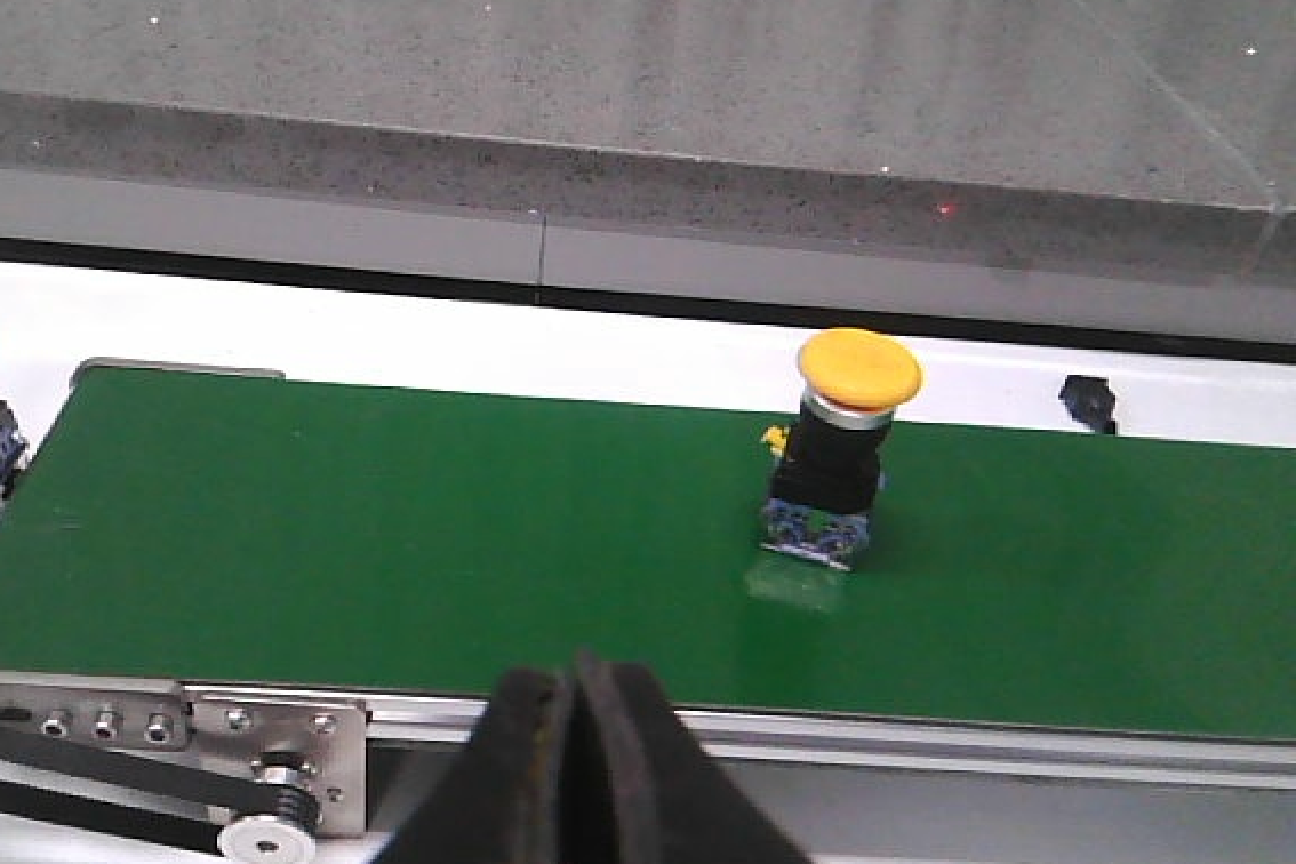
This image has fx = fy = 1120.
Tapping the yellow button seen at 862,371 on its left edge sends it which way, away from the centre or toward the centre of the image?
away from the centre
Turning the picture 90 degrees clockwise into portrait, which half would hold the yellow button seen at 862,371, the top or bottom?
bottom
